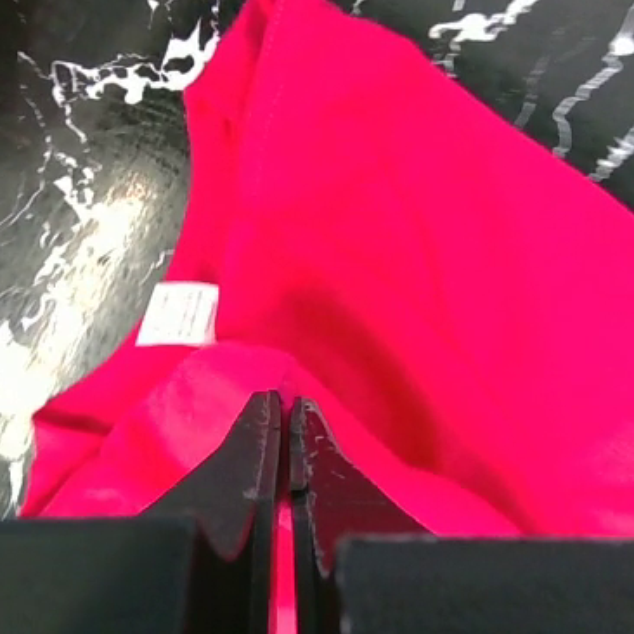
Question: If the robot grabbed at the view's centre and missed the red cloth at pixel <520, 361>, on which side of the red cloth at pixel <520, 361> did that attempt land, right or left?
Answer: left

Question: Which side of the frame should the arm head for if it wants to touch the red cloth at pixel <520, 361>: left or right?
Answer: right

